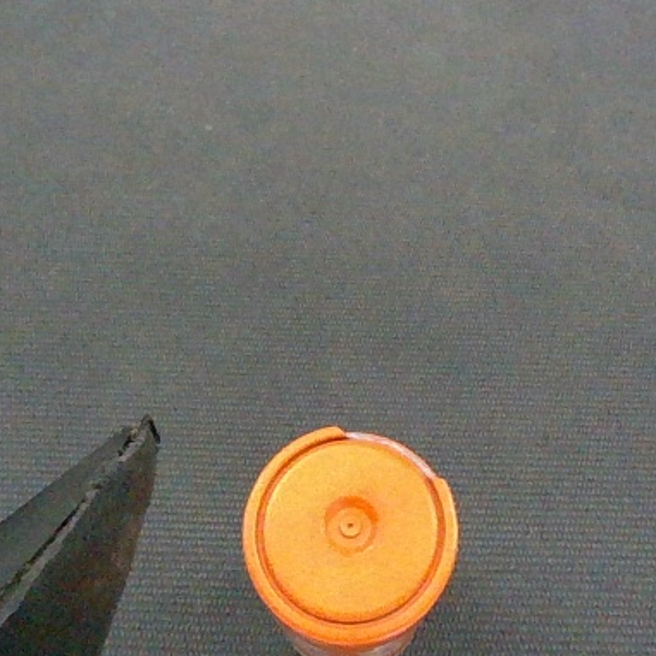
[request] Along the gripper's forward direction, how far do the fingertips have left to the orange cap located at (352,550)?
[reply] 2.0 centimeters
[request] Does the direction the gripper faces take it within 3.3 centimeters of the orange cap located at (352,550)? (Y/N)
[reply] N
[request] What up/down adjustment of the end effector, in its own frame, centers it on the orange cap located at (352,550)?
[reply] 4.7 centimeters down
